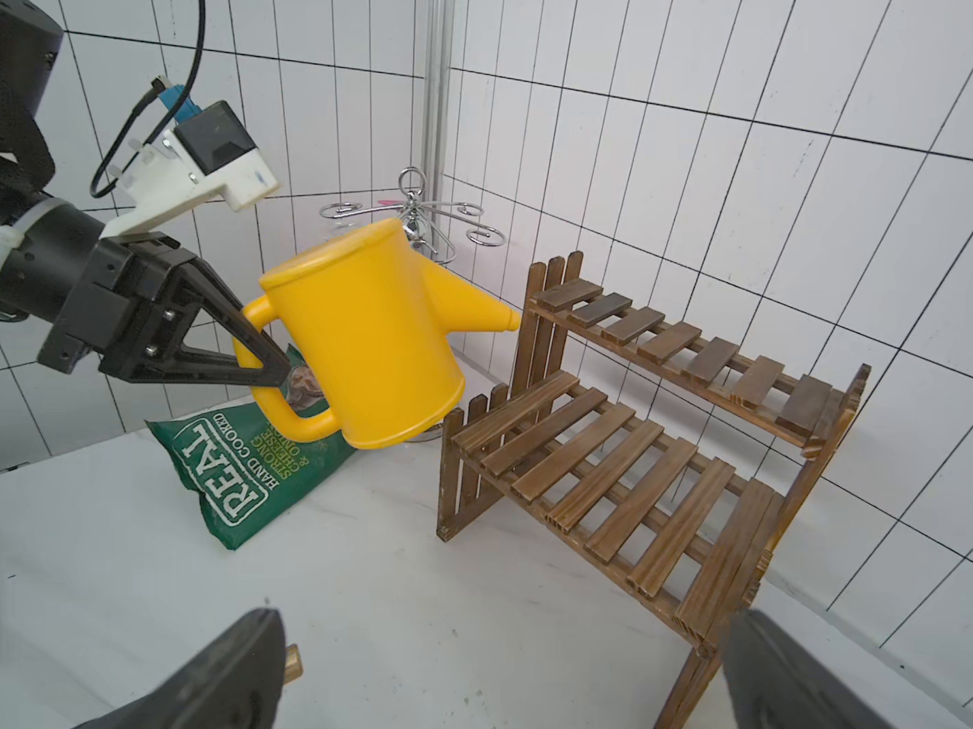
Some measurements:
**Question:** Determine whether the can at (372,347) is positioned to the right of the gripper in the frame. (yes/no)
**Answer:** No

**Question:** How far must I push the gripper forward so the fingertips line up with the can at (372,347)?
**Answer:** About 6.8 in.

